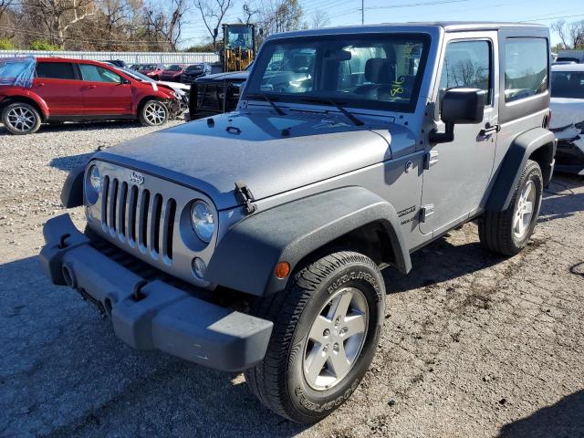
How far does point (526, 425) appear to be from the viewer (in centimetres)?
264

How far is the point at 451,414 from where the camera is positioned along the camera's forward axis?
2.72 m

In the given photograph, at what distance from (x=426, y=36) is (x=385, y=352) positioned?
2.13 m

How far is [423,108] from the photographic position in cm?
320

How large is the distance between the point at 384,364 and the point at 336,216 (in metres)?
1.25

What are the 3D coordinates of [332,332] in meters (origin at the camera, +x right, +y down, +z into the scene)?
(0.21, 0.59, 2.60)

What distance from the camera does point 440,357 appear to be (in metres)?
3.23

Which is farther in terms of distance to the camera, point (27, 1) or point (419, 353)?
point (27, 1)

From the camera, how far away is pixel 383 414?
273 cm

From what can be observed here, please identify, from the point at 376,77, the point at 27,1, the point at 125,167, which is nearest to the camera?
the point at 125,167

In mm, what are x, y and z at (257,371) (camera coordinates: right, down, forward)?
(-162, 725, 2361)

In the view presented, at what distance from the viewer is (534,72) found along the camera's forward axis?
4570 mm

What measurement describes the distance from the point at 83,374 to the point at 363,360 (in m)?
1.71

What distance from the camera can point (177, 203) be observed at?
2.44 m

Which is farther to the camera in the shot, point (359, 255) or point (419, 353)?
point (419, 353)

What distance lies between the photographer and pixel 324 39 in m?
3.80

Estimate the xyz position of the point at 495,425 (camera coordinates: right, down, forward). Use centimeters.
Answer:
(108, 110, 264)

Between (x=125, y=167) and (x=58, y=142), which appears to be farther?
(x=58, y=142)

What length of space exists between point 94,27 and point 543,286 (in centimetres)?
6013

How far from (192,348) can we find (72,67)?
11547 mm

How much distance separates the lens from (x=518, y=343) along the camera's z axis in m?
3.38

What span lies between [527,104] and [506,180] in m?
0.77

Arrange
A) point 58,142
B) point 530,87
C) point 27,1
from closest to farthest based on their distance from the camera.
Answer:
point 530,87, point 58,142, point 27,1
